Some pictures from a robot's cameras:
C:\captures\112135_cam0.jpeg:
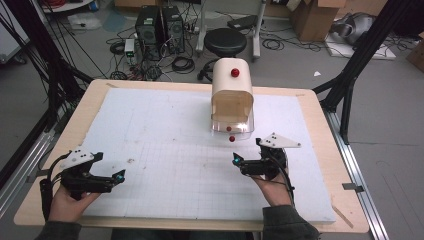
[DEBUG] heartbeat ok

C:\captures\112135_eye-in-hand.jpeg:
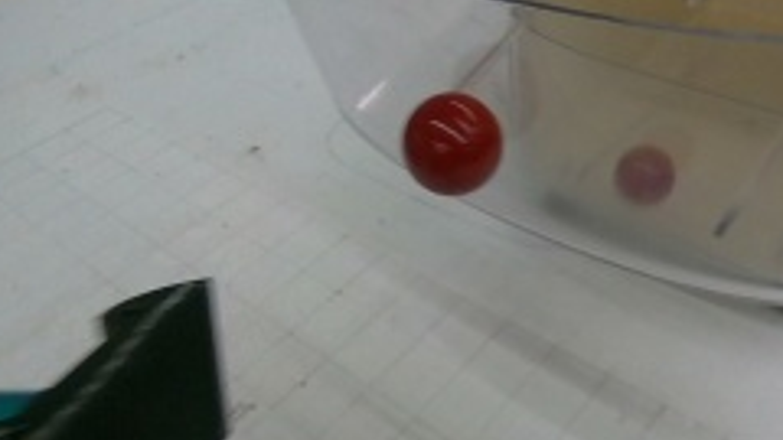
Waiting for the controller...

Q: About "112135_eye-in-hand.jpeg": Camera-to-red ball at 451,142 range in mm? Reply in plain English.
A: Around 117 millimetres.
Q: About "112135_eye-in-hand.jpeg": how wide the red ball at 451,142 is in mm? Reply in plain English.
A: I'd put it at 16 millimetres.
